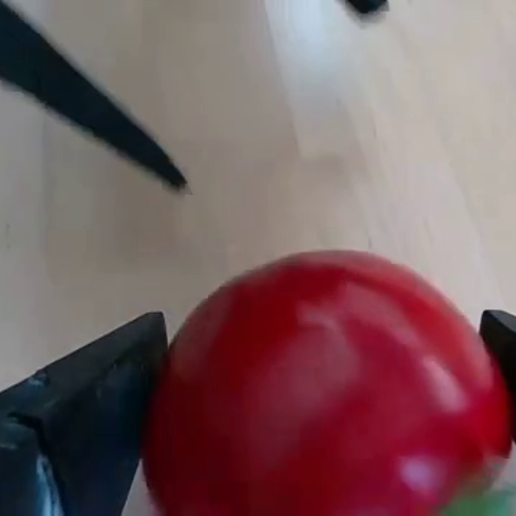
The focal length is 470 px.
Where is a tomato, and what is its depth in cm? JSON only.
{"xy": [331, 410], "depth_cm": 7.2}
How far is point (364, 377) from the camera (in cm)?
7.4
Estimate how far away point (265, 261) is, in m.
0.147
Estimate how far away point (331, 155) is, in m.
0.159
